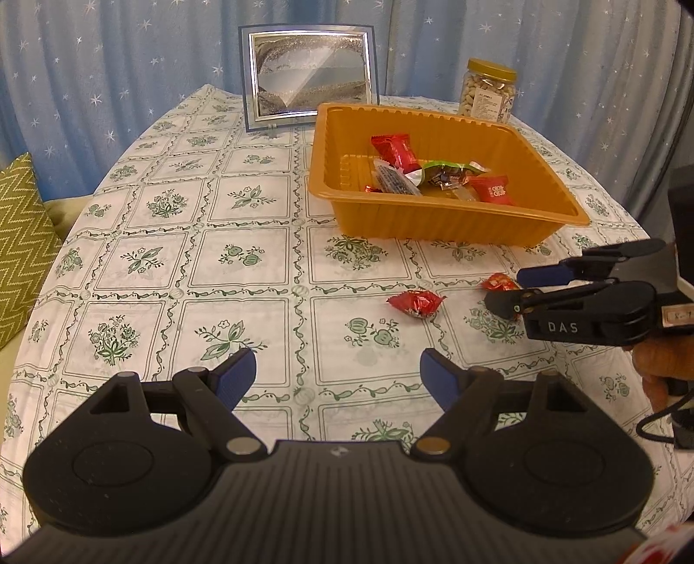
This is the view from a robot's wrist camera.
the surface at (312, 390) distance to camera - 19 cm
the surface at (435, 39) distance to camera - 63 cm
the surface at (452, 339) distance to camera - 22 cm
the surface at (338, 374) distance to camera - 20 cm
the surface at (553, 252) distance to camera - 30 cm
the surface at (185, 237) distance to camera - 28 cm
